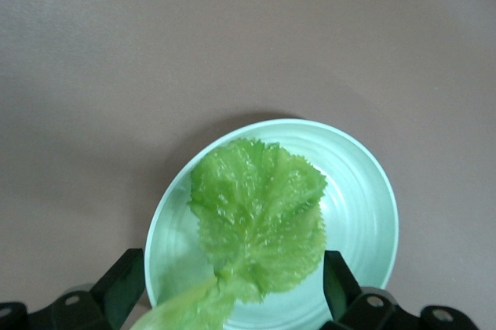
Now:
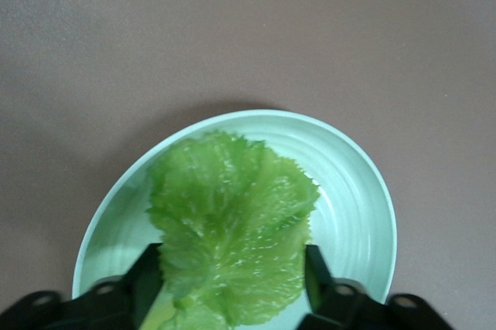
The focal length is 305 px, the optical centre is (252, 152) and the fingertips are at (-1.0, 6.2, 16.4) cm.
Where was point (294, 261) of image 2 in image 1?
[310, 238]
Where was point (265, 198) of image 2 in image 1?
[282, 189]
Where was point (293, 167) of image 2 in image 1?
[304, 162]
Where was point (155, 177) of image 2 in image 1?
[194, 177]
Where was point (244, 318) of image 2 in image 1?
[272, 287]
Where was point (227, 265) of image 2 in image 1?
[255, 245]
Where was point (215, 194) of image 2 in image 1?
[241, 188]
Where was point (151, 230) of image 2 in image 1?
[193, 217]
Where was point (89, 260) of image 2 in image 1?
[154, 242]
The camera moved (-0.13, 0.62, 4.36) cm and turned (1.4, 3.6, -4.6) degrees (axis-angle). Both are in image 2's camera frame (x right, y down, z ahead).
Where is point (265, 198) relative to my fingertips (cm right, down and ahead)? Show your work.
Same point in image 1: (282, 189)
Lens distortion: small
Without the rotation = (282, 189) rotated by (-1.4, -3.6, 4.6) degrees = (259, 198)
Parallax in x = 259 - 265 = -6 px, too small to triangulate
Estimated depth ≈ 16.2 cm
Right of the camera = (x - centre x) · depth / focal length = (265 - 252) · 16.2 / 305 = 0.7 cm
Down from the camera = (y - centre y) · depth / focal length = (198 - 152) · 16.2 / 305 = 2.4 cm
Offset = (right, down, depth) - fingertips = (0.7, 2.4, 16.2) - (-1.0, 6.2, 16.4) = (1.7, -3.8, -0.2) cm
Is that point where the fingertips would close? no
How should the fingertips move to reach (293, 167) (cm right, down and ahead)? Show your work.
Same point in image 1: (304, 162)
Lens distortion: small
Without the rotation = (304, 162) rotated by (-1.4, -3.6, 4.6) degrees = (283, 173)
Parallax in x = 283 - 293 = -10 px
Pixels from centre = 283 - 252 = 31 px
Depth = (focal length · move right - pixels from centre · move ahead) / parallax = (305 · (-0.13) - 31 · 4.36) / (-10) = (-39.65 - 135.16) / (-10) = -174.81 / (-10) = 17.5 cm
Right of the camera = (x - centre x) · depth / focal length = (293 - 252) · 17.5 / 305 = 2.4 cm
Down from the camera = (y - centre y) · depth / focal length = (167 - 152) · 17.5 / 305 = 0.9 cm
Offset = (right, down, depth) - fingertips = (2.4, 0.9, 17.5) - (-1.0, 6.2, 16.4) = (3.4, -5.3, 1.1) cm
Is that point where the fingertips would close? no
